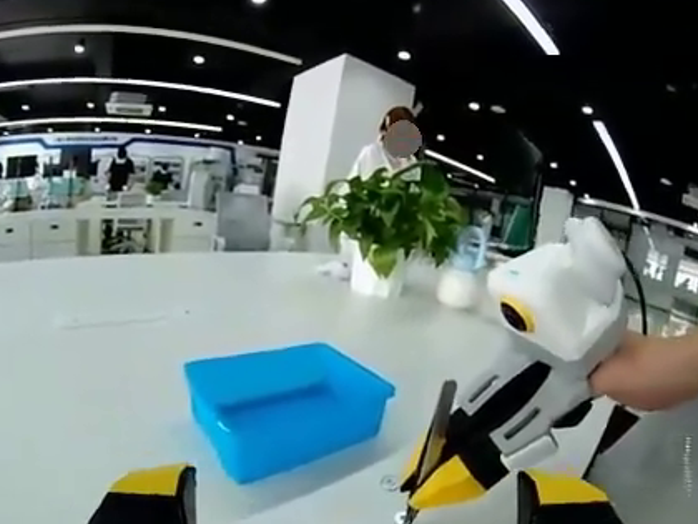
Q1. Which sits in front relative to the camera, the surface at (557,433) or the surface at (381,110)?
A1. The surface at (557,433).

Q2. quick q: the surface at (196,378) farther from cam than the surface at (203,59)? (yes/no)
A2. No.

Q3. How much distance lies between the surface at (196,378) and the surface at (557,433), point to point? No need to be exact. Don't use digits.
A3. Forty-one centimetres.

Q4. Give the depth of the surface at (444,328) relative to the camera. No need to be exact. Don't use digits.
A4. Sixty-nine centimetres.

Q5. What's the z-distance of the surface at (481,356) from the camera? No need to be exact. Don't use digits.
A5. Fifty-six centimetres.

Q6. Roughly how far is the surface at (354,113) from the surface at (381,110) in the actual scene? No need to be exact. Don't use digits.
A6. Thirty-one centimetres.

